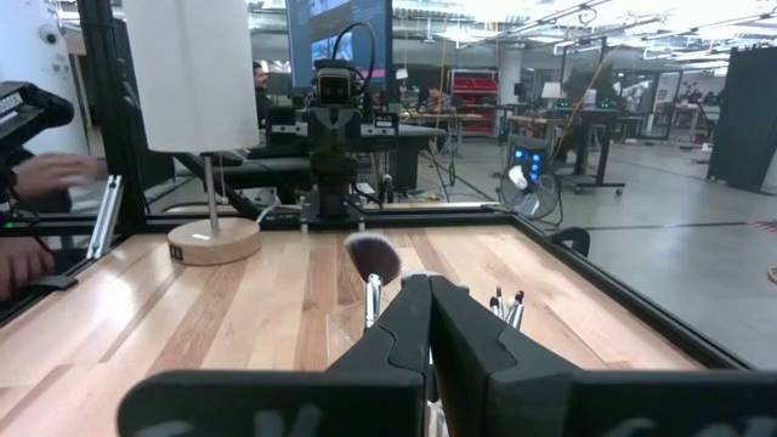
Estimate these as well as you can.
[INFO] the brush at (370, 249) lateral offset (mm; count right as positive): -28
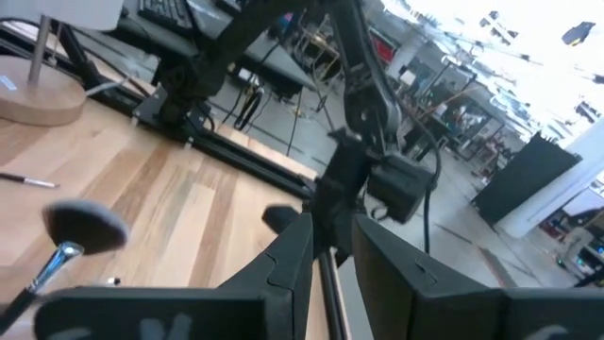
[INFO] the handle at (20, 305) lateral offset (mm; count right as positive): -231
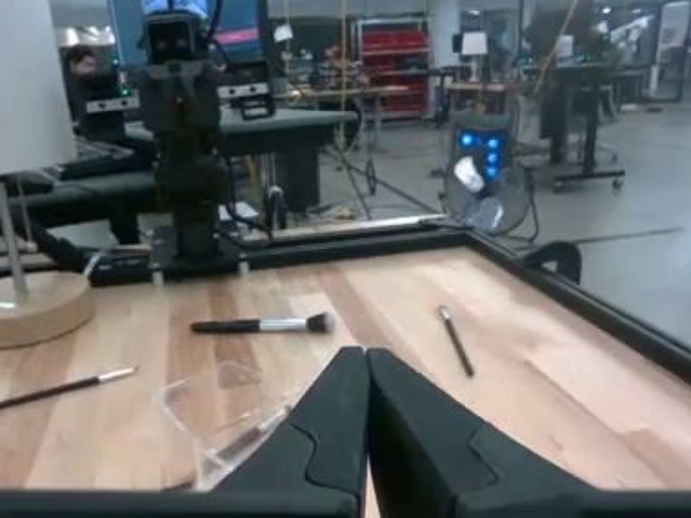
[INFO] the thin dark stick at (113, 375) lateral offset (mm; positive means right): -180
